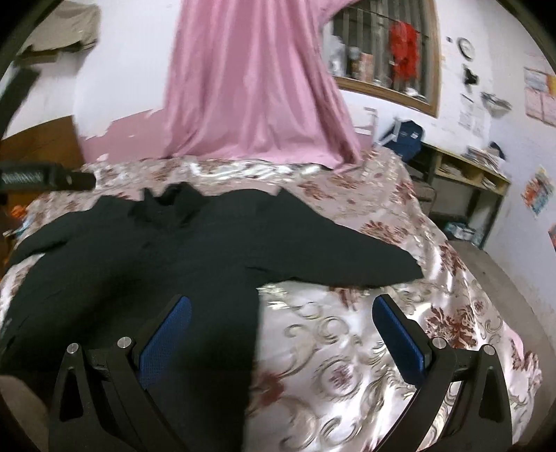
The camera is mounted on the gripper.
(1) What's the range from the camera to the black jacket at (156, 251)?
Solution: roughly 38.2cm
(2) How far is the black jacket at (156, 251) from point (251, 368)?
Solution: roughly 30.9cm
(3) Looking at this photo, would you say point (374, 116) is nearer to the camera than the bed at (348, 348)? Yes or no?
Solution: no
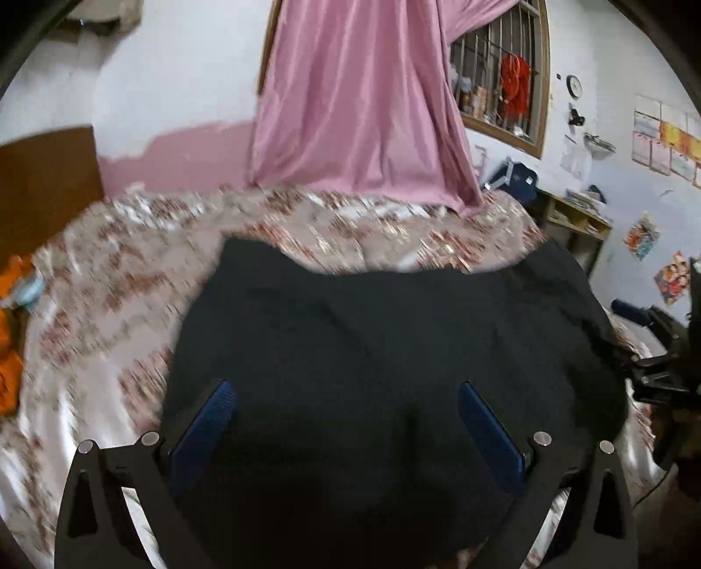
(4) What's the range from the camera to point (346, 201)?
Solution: roughly 96.1cm
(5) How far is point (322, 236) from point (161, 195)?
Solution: roughly 76.6cm
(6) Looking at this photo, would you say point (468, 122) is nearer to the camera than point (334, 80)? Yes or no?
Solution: no
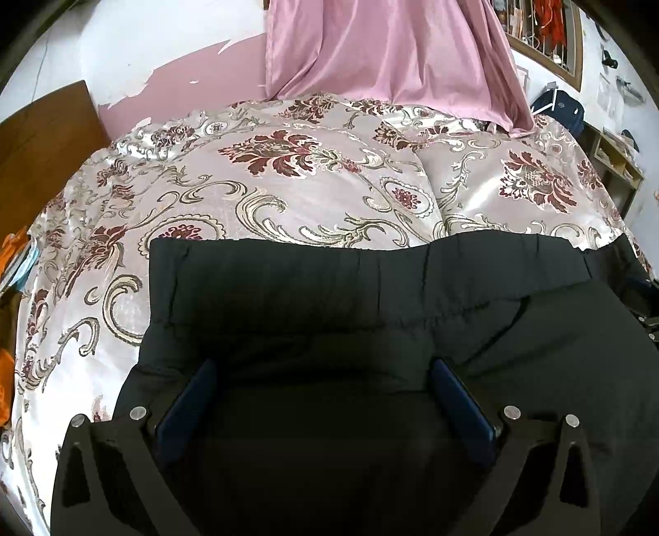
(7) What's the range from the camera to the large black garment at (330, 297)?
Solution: roughly 12.5cm
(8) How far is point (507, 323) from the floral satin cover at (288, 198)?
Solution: roughly 20.5cm
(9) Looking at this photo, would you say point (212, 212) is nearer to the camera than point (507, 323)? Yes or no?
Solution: no
